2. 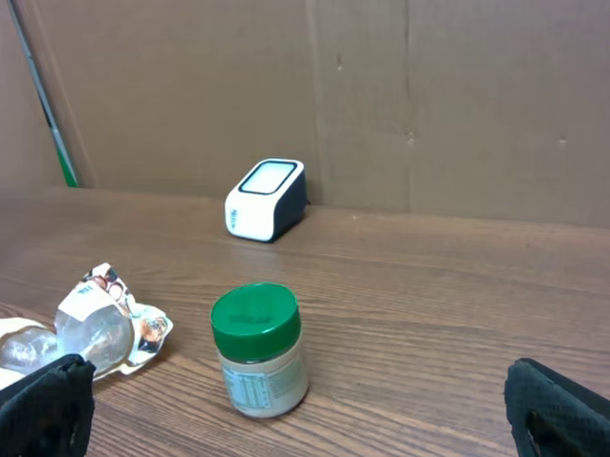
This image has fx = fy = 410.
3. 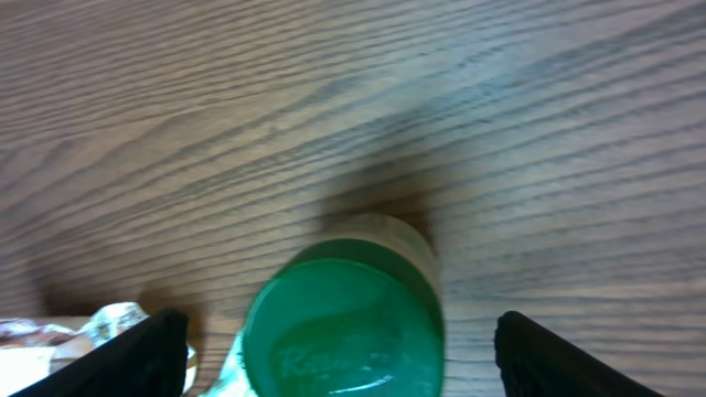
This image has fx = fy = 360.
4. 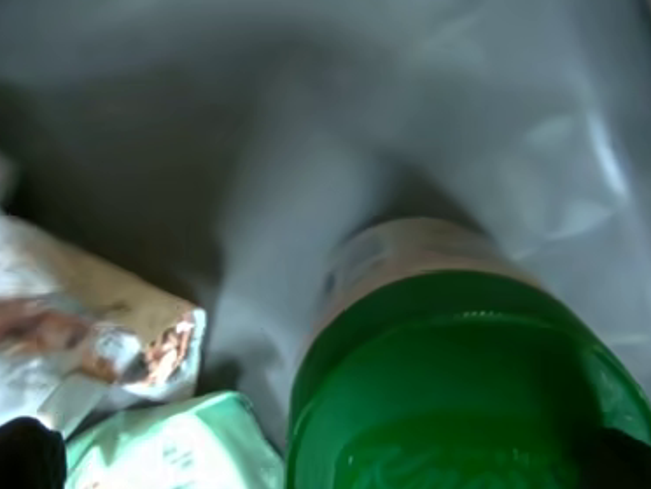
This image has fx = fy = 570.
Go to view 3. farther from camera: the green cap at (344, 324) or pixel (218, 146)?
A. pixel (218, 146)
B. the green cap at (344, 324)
A
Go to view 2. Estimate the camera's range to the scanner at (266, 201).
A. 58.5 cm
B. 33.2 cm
A
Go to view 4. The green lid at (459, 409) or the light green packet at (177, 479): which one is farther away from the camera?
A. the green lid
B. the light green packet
B
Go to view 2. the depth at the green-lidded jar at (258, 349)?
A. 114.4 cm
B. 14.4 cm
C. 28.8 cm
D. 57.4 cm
C
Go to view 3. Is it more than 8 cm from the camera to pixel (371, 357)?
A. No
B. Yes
B
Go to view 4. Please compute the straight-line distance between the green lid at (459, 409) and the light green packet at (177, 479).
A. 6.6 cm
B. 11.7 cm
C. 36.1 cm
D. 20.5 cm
B
